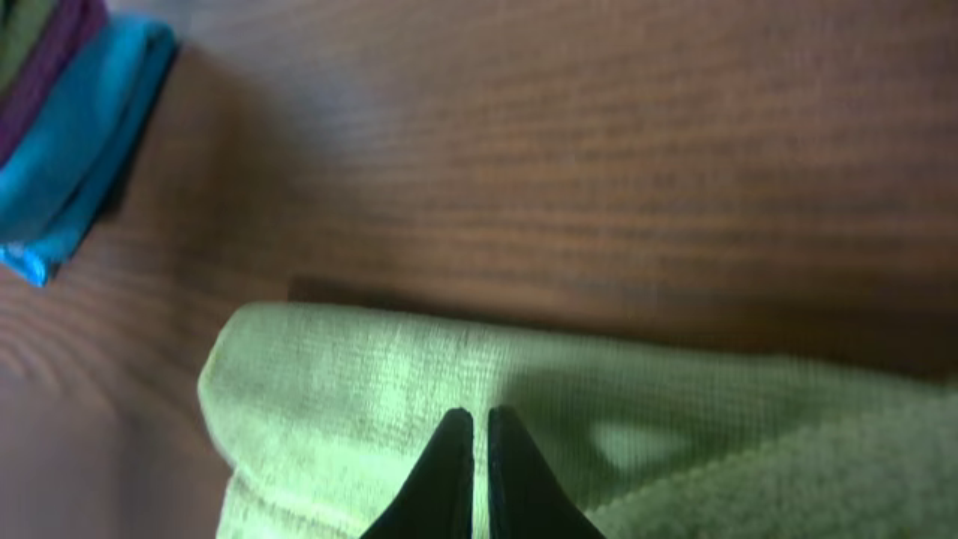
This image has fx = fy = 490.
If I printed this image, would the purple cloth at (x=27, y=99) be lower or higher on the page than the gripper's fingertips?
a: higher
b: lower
a
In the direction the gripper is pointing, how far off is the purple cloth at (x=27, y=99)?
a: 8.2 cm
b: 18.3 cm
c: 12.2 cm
b
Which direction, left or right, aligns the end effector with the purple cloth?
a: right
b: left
b
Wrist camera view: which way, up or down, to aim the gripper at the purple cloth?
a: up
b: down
a
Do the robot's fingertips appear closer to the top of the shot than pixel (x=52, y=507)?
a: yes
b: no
a
